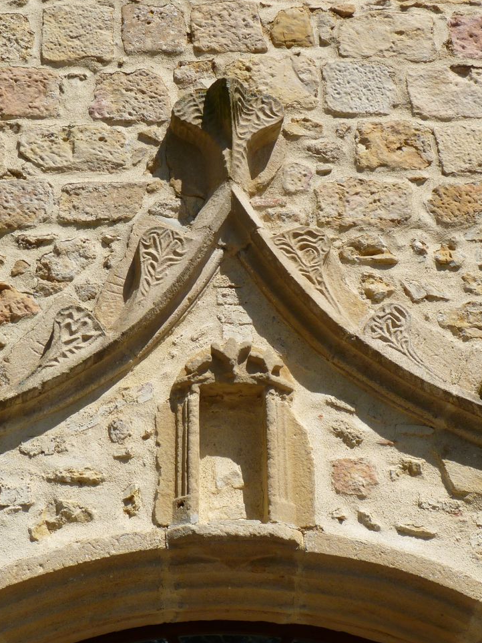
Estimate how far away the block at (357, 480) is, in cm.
424.6
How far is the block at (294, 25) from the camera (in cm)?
514.6
